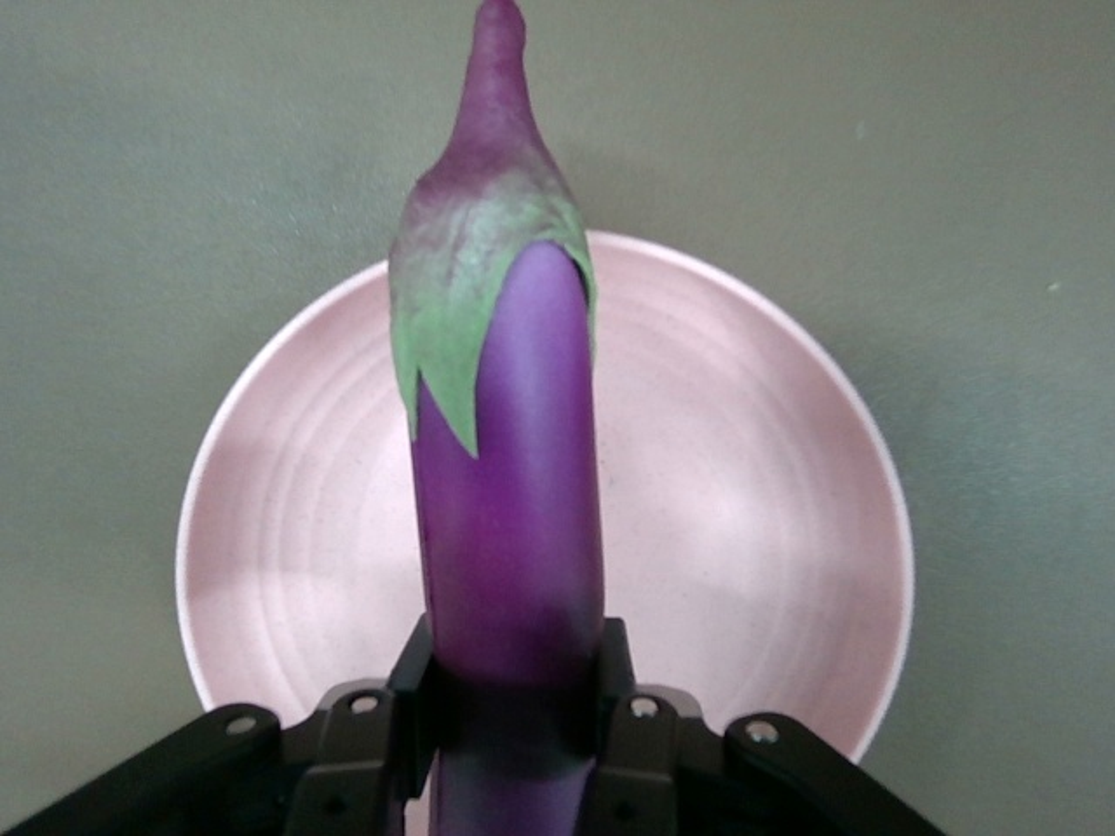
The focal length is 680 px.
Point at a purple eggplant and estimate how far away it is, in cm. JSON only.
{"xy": [493, 291], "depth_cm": 10.5}
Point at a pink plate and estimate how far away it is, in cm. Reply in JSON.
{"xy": [760, 556], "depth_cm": 19.8}
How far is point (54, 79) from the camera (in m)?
0.185
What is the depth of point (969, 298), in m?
0.194
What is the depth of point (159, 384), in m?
0.199
